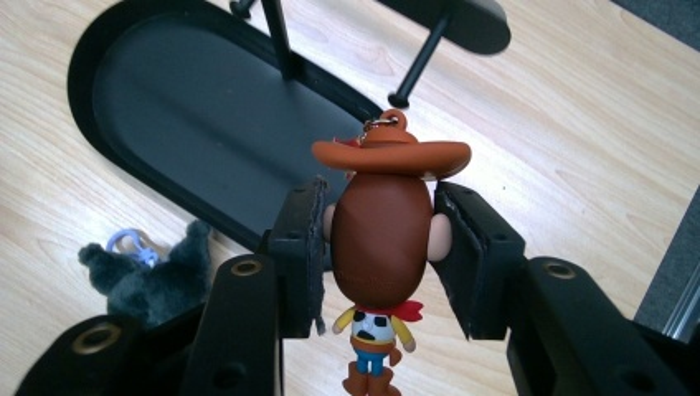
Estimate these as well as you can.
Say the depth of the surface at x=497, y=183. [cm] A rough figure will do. 32 centimetres.
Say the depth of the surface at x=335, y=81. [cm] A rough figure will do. 31 centimetres.
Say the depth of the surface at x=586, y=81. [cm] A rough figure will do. 33 centimetres.
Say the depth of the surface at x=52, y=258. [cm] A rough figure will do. 30 centimetres.
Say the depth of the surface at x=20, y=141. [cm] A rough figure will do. 31 centimetres.
